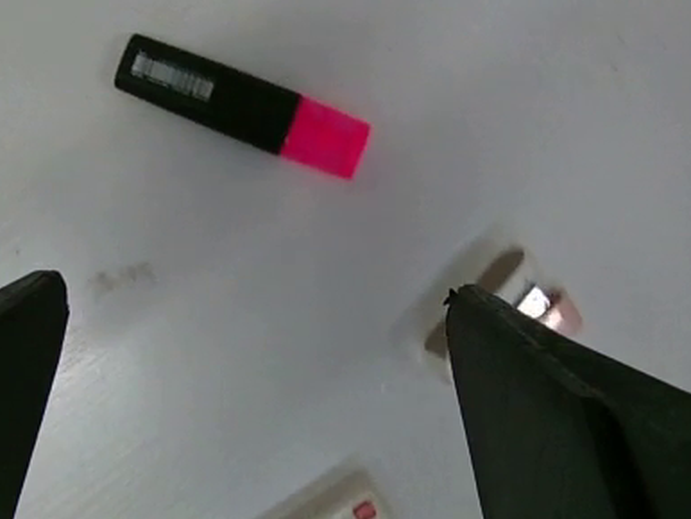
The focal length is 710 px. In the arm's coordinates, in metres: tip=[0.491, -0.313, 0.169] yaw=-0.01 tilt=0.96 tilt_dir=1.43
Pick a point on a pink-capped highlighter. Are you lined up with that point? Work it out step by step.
Pink-capped highlighter: pixel (283, 122)
Going straight down, the gripper lands at: (205, 278)
Error right in the picture ≈ 0.029 m
Error up in the picture ≈ 0.062 m
Picture right, in the arm's axes = (cos(yaw), sin(yaw)) = (cos(-0.01), sin(-0.01)) = (1.000, -0.010)
Picture up, in the arm's axes = (-sin(yaw), cos(yaw)) = (0.010, 1.000)
Move = error right × picture right + error up × picture up = 0.029 × (1.000, -0.010) + 0.062 × (0.010, 1.000) = (0.030, 0.062) m
New position = tip + move = (0.491, -0.313) + (0.030, 0.062) = (0.521, -0.251) m
Length of the move = √(0.030² + 0.062²) = 0.069 m
Lined up (within 0.02 m)? 0.069 ≥ 0.02, so no
